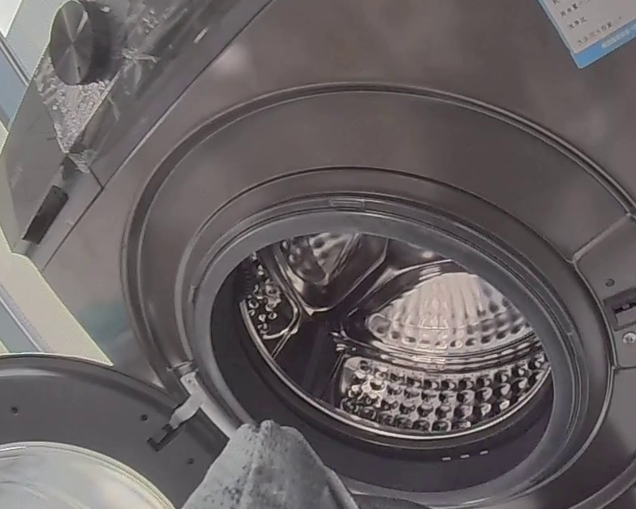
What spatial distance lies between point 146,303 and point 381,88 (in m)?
0.300

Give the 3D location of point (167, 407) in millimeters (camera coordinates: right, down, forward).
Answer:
(-153, 159, 404)

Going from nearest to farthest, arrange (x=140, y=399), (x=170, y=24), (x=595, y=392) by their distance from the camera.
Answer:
1. (x=170, y=24)
2. (x=595, y=392)
3. (x=140, y=399)

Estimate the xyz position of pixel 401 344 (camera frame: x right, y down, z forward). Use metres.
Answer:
(0.131, 0.139, 0.645)

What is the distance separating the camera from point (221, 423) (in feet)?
1.434

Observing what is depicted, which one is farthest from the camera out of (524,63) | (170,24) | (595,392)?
(595,392)

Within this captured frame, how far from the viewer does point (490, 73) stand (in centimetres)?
18.5

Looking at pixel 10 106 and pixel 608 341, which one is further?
pixel 10 106

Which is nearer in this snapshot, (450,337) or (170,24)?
(170,24)

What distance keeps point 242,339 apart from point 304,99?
0.285 meters

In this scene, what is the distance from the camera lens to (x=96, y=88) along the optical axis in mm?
260

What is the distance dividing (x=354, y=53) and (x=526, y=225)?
0.433 feet

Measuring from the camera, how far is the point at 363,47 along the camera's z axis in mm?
199

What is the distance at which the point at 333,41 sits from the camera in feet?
0.664

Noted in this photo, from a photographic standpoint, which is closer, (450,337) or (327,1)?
(327,1)

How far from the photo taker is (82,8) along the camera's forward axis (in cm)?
22.5

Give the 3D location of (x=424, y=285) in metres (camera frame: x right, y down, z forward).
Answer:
(0.156, 0.045, 0.608)

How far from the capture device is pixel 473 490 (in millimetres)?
346

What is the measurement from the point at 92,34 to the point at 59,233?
21.9 centimetres

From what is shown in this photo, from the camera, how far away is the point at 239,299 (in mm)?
416

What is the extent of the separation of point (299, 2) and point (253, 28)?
0.031m

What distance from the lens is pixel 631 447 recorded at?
261 mm

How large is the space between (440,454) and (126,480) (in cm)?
32.6
